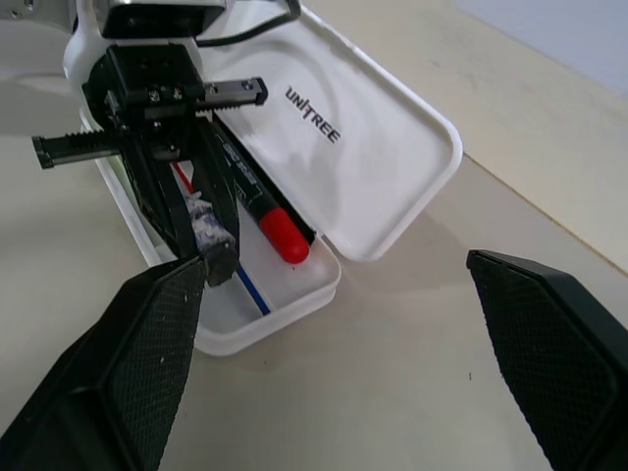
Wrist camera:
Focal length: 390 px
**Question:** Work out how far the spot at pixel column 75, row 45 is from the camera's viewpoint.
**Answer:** From the viewpoint of this photo, the spot at pixel column 75, row 45 is 0.165 m away.

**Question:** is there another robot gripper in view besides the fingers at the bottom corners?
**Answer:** yes, there's a black gripper reaching in at the upper left.

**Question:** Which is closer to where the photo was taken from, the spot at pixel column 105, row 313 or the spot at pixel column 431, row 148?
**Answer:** From the camera's viewpoint, the closer of the spot at pixel column 105, row 313 and the spot at pixel column 431, row 148 is the spot at pixel column 105, row 313.

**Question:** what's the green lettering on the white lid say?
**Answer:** the lettering is black, and it says unitree

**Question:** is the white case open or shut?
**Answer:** it's open

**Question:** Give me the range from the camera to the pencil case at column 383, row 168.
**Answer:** From the lens, the pencil case at column 383, row 168 is about 0.200 m away.

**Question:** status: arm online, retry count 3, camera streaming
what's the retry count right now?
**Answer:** 3 retries

